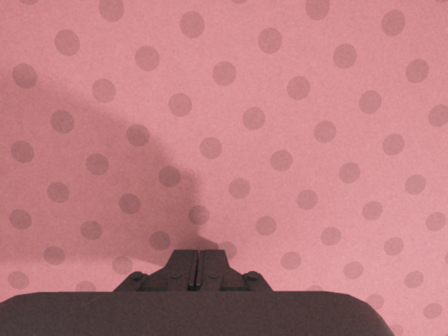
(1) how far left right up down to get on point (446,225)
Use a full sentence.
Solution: The gripper is lined up with point (446,225) once it moves 11.8 cm right and 1.5 cm up.
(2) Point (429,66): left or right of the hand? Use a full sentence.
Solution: To line up with point (429,66), the gripper must shift right.
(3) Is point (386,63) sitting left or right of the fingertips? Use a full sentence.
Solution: In the photo, point (386,63) is found to the right of the gripper.
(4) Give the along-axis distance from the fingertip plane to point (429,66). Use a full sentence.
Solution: Ignoring sideways offset, point (429,66) is ahead of the fingertips along the gripper's pointing direction by 0.6 cm.
